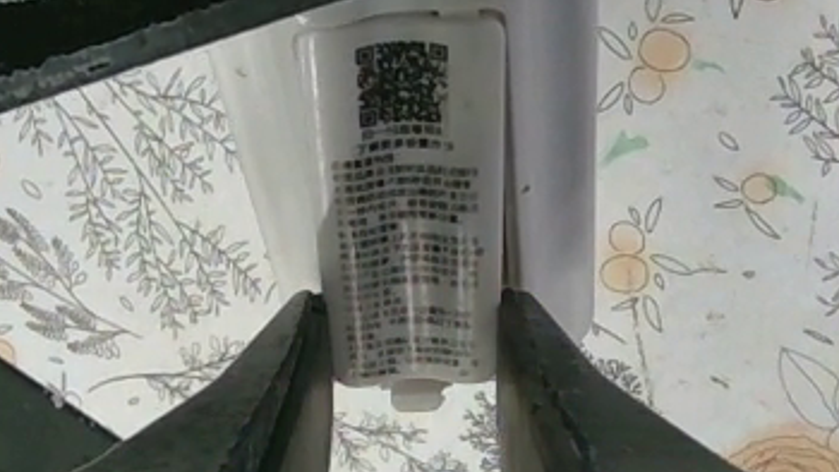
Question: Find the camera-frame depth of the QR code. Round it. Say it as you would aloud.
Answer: twelve centimetres

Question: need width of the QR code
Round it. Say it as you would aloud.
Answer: one centimetre

